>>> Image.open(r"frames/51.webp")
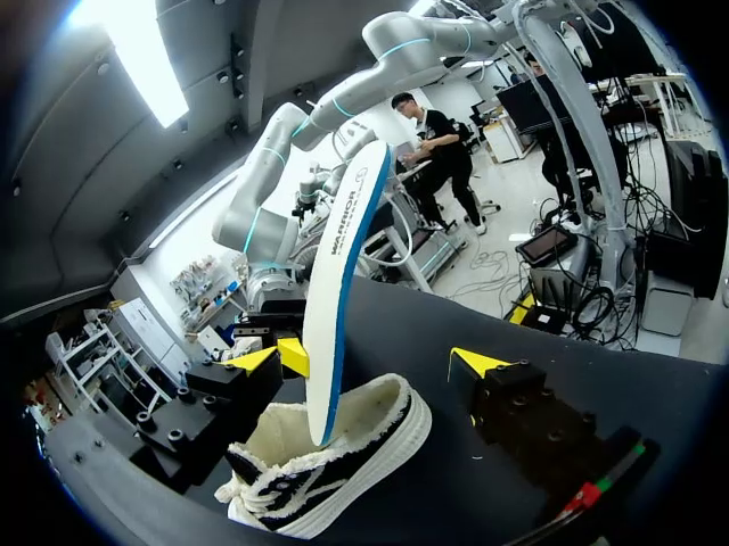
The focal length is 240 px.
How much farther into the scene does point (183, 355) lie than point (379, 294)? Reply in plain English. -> The gap is 2.737 m.
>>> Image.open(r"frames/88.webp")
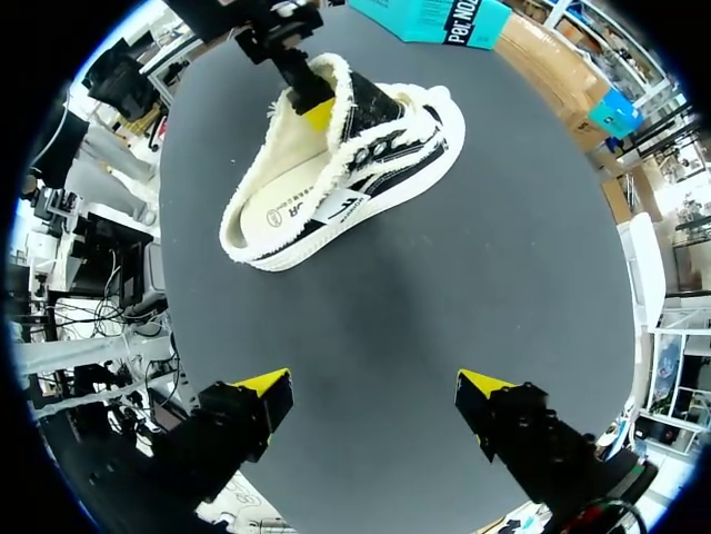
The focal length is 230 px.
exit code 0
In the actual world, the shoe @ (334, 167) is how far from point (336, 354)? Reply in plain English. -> 0.154 m or so.
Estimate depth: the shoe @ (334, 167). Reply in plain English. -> Roughly 0.127 m from the viewpoint.
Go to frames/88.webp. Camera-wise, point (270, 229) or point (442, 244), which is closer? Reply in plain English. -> That's point (270, 229).
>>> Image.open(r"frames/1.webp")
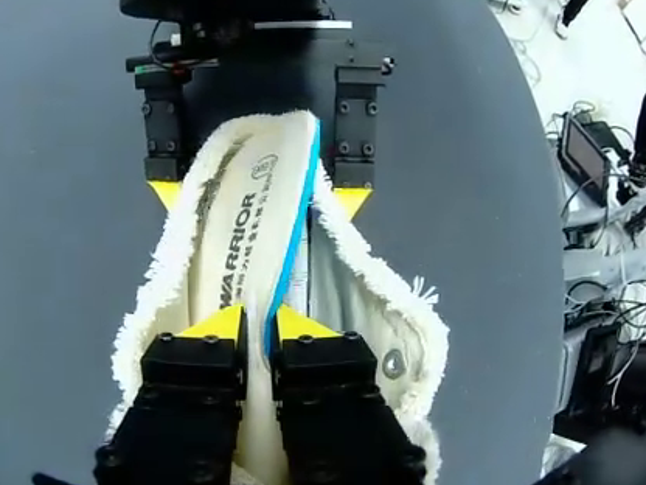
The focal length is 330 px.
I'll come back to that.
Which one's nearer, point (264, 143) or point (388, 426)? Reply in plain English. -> Going with point (388, 426).
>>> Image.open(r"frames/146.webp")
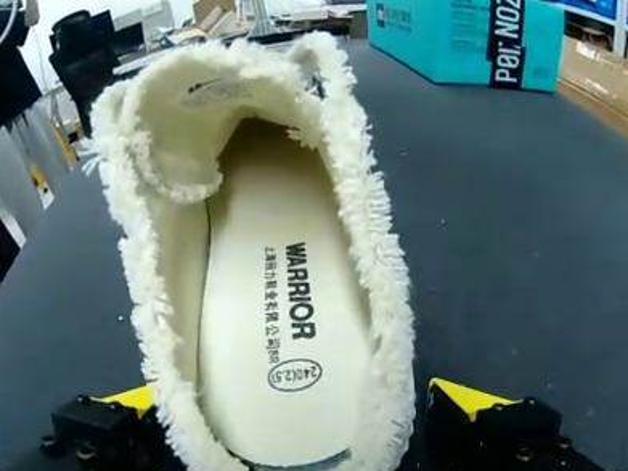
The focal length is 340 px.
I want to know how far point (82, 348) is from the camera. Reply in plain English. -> Depth: 0.140 m.
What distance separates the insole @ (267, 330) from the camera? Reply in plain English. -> 0.090 m, roughly.
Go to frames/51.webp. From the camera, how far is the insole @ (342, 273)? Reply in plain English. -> 0.144 m from the camera.
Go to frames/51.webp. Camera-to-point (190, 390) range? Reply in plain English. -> About 0.059 m.
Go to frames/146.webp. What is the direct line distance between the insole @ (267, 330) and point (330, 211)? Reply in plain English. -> I'd say 0.046 m.
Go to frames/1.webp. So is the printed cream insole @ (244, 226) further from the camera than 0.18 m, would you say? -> no
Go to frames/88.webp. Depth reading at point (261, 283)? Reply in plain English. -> Around 0.206 m.
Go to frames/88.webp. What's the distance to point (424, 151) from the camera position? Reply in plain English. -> Roughly 0.170 m.
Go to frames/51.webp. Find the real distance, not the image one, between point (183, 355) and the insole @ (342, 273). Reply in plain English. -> Looks like 4.767 m.
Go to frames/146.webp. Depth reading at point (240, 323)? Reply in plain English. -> It's roughly 0.092 m from the lens.
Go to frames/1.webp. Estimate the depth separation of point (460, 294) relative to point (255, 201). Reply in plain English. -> Approximately 0.077 m.
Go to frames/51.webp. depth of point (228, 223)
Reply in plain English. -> 0.364 m.
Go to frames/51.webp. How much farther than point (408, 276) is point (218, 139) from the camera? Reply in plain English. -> I'd say 1.661 m.
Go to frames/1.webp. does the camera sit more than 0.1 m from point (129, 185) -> yes
